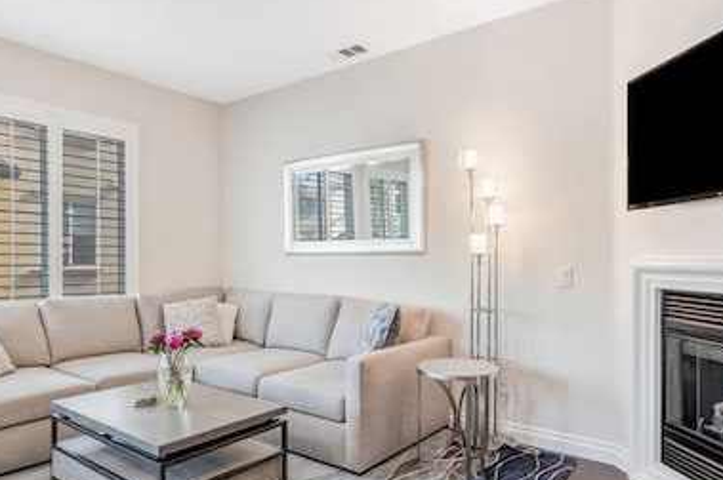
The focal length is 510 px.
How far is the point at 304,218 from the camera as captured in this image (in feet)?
14.7

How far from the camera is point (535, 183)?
3.27 m

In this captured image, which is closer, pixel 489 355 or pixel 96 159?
pixel 489 355

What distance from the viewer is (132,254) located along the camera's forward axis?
4.44 meters

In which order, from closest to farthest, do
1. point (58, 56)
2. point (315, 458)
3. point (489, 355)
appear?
point (315, 458), point (489, 355), point (58, 56)

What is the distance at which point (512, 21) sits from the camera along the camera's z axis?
3.39 metres

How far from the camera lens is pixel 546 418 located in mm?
3151

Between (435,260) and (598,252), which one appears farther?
(435,260)

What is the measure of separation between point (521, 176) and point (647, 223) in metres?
0.84

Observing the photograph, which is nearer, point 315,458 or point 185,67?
point 315,458

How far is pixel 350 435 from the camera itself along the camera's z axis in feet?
8.85

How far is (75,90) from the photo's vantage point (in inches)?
162

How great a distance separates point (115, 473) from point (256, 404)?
0.67 m

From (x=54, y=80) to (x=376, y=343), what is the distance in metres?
3.20

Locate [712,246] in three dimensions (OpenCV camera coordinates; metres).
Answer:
(1.58, 0.04, 2.32)

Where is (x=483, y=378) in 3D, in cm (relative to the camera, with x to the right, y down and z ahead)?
(66, 75, 271)

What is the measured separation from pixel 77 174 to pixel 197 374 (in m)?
1.95

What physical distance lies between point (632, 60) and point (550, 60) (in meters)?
0.51

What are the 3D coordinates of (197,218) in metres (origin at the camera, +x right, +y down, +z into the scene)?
(-1.60, -0.20, 4.96)

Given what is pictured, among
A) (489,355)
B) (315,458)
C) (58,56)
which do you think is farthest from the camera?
(58,56)

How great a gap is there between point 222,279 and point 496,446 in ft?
10.4

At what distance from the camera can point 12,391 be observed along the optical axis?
2.74 metres

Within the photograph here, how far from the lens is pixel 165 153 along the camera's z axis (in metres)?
4.73
